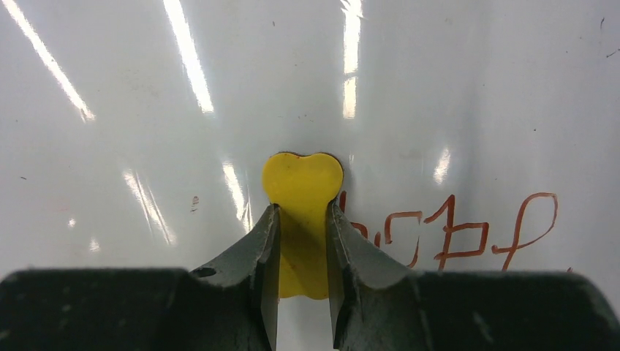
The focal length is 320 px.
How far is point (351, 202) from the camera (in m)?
0.16
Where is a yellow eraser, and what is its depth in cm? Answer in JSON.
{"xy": [302, 178], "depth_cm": 14.3}
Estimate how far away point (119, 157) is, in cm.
16.3
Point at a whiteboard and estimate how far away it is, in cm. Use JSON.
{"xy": [452, 93], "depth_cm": 15.0}
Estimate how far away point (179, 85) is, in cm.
15.5
